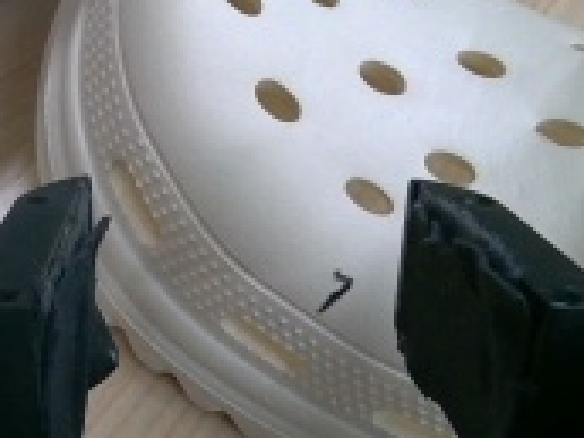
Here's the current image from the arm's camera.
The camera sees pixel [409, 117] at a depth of 14 cm.
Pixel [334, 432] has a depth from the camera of 16 cm.
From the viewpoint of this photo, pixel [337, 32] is 15 cm away.
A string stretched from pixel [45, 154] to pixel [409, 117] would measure 8 cm.
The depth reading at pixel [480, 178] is 14 cm.
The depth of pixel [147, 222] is 15 cm.
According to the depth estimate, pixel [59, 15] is 16 cm from the camera.
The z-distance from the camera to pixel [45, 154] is 16 cm.
